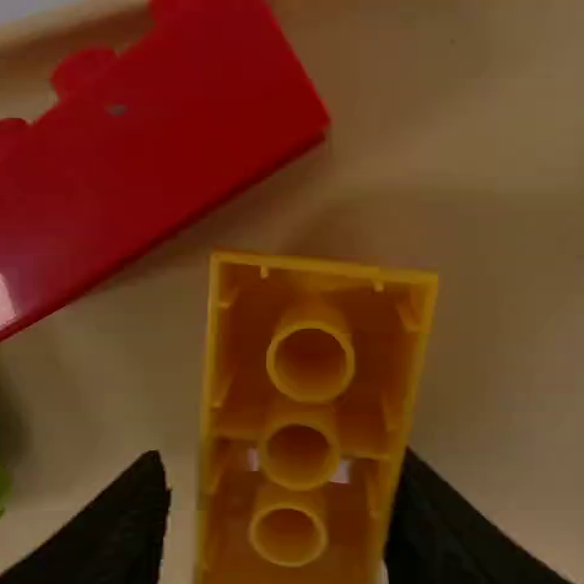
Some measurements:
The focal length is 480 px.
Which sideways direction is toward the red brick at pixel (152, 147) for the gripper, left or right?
left
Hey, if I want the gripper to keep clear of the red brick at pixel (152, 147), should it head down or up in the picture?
down
